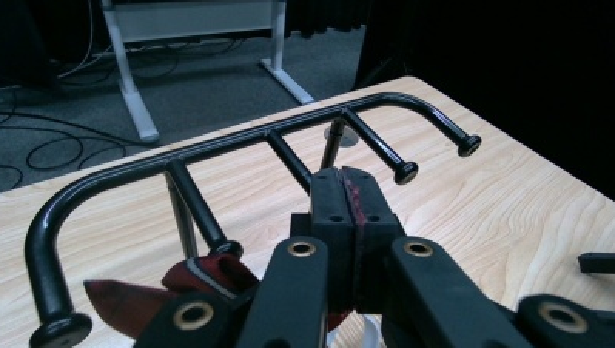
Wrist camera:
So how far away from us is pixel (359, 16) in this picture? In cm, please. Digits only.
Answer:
240.4
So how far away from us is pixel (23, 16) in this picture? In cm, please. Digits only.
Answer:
110.7
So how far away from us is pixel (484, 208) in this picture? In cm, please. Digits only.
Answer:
40.4
